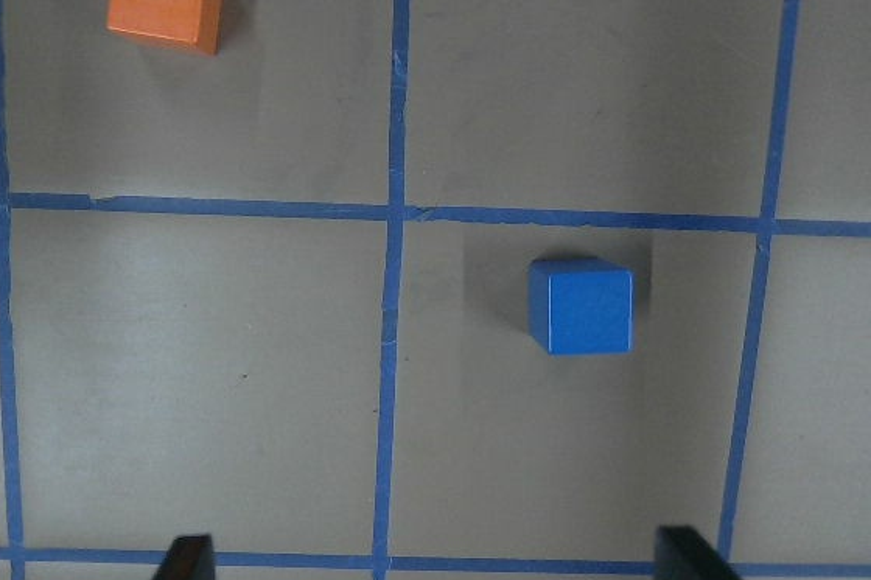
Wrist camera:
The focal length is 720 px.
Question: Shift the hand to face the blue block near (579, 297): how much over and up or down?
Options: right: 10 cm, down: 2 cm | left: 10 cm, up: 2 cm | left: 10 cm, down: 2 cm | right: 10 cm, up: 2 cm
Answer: right: 10 cm, up: 2 cm

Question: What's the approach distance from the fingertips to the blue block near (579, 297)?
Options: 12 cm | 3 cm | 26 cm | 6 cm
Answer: 26 cm

